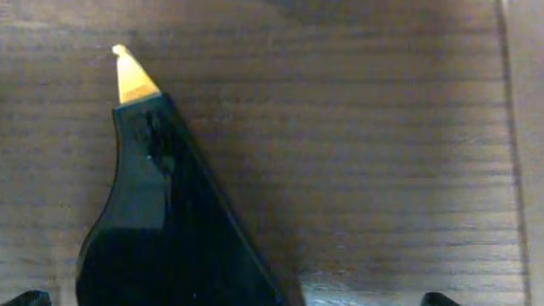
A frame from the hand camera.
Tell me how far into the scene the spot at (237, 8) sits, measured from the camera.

The camera is 9.6 centimeters from the spot at (237, 8).

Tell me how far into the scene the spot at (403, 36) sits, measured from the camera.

The camera is 10.1 centimeters from the spot at (403, 36).

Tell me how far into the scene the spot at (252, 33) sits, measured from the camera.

The camera is 9.7 centimeters from the spot at (252, 33).

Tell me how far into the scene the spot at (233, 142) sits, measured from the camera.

The camera is 9.8 centimeters from the spot at (233, 142).

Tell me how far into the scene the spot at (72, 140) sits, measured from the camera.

The camera is 9.4 centimeters from the spot at (72, 140).

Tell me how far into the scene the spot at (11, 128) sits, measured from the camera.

The camera is 9.2 centimeters from the spot at (11, 128).

